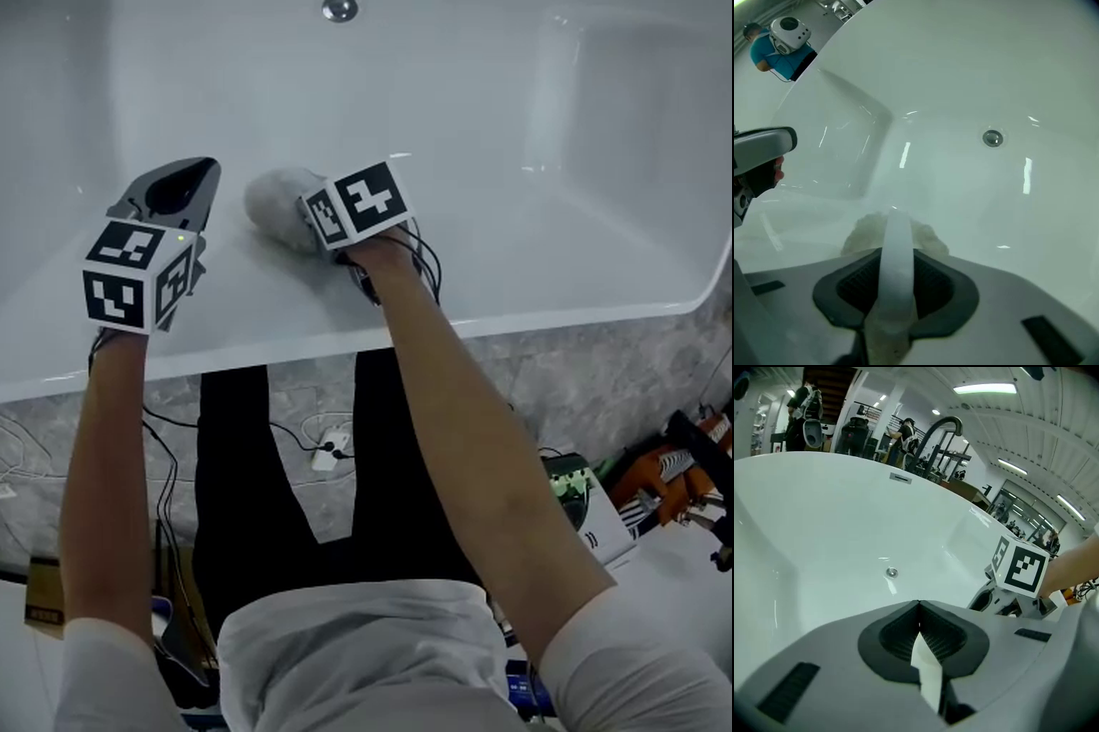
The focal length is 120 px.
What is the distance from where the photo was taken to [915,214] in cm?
37.2

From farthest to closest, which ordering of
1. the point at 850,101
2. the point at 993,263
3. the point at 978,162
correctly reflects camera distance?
the point at 850,101, the point at 978,162, the point at 993,263

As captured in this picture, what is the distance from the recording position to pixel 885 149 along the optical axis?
1.648 feet

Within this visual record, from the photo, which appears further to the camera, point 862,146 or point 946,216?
point 862,146

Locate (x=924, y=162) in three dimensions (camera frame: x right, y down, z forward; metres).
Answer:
(0.028, -0.069, 0.416)

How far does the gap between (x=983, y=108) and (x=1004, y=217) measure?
0.363m

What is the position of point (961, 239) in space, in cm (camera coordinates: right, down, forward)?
(12.7, 15.4, 30.4)

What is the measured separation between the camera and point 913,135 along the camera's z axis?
1.546 ft

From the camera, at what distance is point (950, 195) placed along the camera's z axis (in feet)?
1.152

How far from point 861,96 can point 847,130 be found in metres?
0.183

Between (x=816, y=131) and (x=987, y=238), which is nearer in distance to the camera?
(x=987, y=238)

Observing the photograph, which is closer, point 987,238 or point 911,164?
point 987,238

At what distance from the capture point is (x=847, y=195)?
0.462 metres

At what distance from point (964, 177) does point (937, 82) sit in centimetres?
33.6

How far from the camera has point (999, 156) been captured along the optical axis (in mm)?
332

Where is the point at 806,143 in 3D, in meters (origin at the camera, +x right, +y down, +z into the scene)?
(-0.456, -0.174, 0.369)

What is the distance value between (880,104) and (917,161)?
0.360 meters

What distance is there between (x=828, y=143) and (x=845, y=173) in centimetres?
15.3

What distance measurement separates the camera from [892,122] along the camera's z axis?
537 millimetres

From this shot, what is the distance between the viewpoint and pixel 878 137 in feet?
1.722

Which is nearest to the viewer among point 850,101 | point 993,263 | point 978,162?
point 993,263

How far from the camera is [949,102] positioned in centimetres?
41.0

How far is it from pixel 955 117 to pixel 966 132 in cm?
7.9
